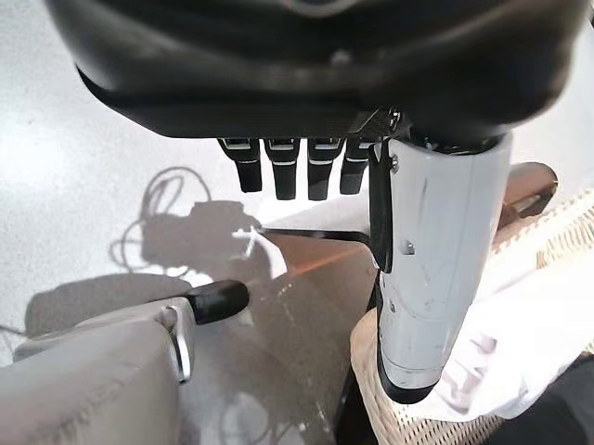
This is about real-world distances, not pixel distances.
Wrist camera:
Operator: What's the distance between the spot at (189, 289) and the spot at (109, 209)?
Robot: 18.7 cm
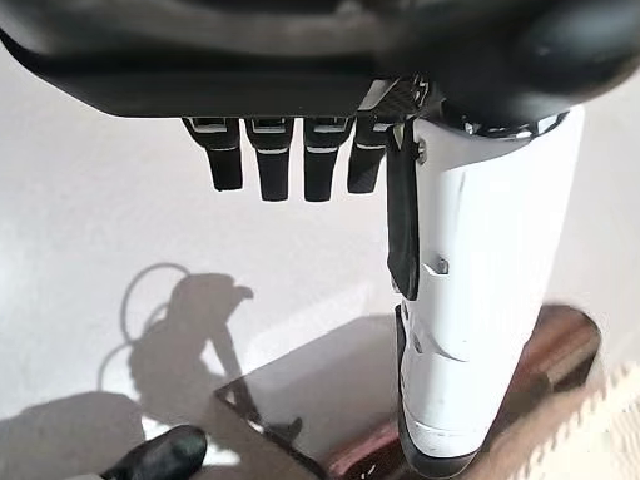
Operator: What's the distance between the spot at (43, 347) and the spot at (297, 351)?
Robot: 35.1 cm
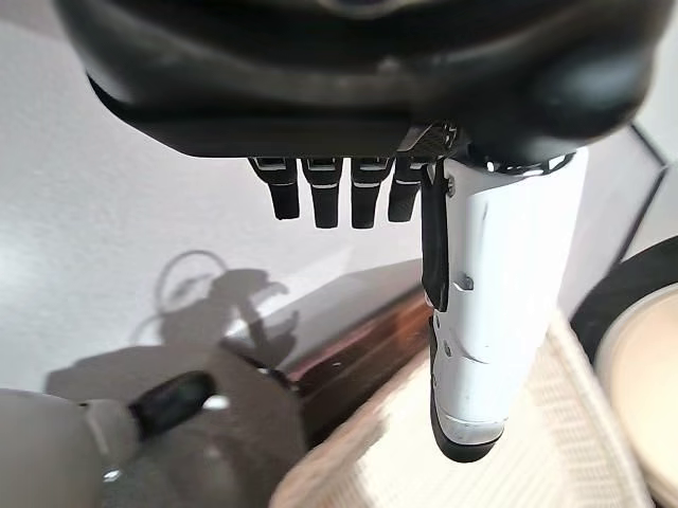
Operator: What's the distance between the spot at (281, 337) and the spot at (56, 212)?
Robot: 42.3 cm
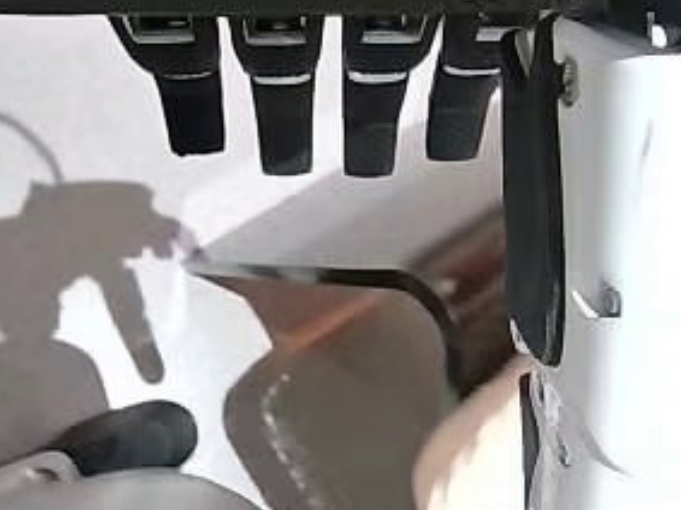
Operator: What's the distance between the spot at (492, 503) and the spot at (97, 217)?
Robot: 43.7 cm
